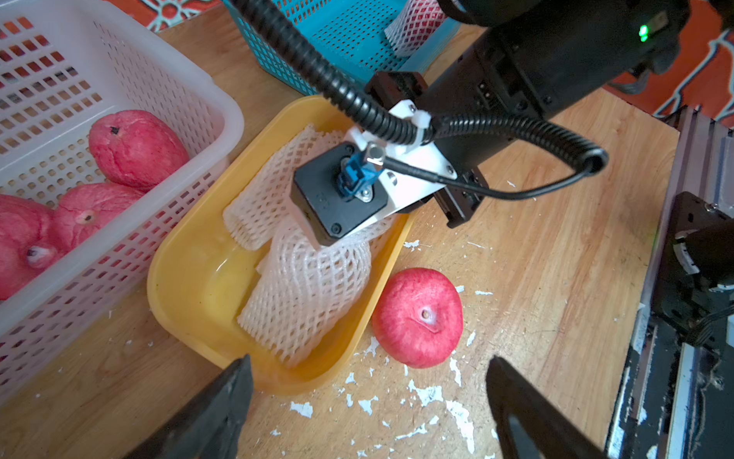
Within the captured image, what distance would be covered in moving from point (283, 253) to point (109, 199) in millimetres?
142

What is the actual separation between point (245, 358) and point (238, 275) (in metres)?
0.180

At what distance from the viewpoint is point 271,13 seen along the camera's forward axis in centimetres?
7.4

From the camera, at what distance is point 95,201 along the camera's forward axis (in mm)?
202

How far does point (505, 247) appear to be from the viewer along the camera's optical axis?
0.986ft

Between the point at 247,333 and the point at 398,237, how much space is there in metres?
0.153

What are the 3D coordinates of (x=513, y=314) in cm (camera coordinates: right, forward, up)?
(15.2, 27.1, -8.2)

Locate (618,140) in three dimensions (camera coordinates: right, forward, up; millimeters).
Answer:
(386, 392, 128)

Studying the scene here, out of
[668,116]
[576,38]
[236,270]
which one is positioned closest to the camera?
[576,38]

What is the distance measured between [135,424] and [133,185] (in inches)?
7.26

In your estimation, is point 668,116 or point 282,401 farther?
point 668,116

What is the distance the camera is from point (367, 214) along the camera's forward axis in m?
0.134

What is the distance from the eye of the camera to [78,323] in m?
0.210

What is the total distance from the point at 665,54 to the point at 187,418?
8.23 inches

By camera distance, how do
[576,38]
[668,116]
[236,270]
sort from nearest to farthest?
[576,38]
[236,270]
[668,116]

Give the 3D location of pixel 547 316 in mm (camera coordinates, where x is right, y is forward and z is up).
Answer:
(189, 274, -85)

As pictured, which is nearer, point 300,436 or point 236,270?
point 300,436

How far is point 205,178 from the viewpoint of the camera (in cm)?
20.8

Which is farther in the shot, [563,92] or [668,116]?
[668,116]

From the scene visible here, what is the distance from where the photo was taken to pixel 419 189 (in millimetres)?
144

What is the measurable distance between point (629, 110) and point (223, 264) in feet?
2.092

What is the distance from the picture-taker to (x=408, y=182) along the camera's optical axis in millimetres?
142

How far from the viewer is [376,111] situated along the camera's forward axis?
9.3cm
